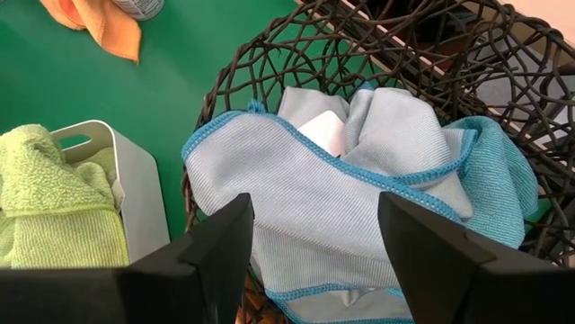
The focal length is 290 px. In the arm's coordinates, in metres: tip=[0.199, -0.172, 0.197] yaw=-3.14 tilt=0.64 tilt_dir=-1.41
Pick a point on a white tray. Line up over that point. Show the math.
White tray: pixel (135, 175)
Where the gripper would land: (317, 221)
Error right in the picture ≈ -0.170 m
Error up in the picture ≈ 0.047 m
Picture right, in the arm's axes = (cos(yaw), sin(yaw)) = (cos(-3.14), sin(-3.14)) = (-1.000, -0.002)
Picture up, in the arm's axes = (-sin(yaw), cos(yaw)) = (0.002, -1.000)
Move = error right * picture right + error up * picture up = -0.170 * (-1.000, -0.002) + 0.047 * (0.002, -1.000) = (0.170, -0.047) m
New position = tip + move = (0.199, -0.172) + (0.170, -0.047) = (0.369, -0.219) m
Length of the move = sqrt(0.170^2 + (-0.047)^2) = 0.176 m
Already lined up (within 0.02 m)? 0.176 >= 0.02, so no
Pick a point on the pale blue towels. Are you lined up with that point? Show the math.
Pale blue towels: pixel (341, 193)
Where the gripper would land: (317, 221)
Error right in the picture ≈ 0.014 m
Error up in the picture ≈ 0.015 m
Picture right, in the arm's axes = (cos(yaw), sin(yaw)) = (cos(-3.14), sin(-3.14)) = (-1.000, -0.002)
Picture up, in the arm's axes = (-sin(yaw), cos(yaw)) = (0.002, -1.000)
Move = error right * picture right + error up * picture up = 0.014 * (-1.000, -0.002) + 0.015 * (0.002, -1.000) = (-0.014, -0.015) m
New position = tip + move = (0.199, -0.172) + (-0.014, -0.015) = (0.185, -0.187) m
Length of the move = sqrt((-0.014)^2 + (-0.015)^2) = 0.021 m
Lined up (within 0.02 m)? 0.021 >= 0.02, so no
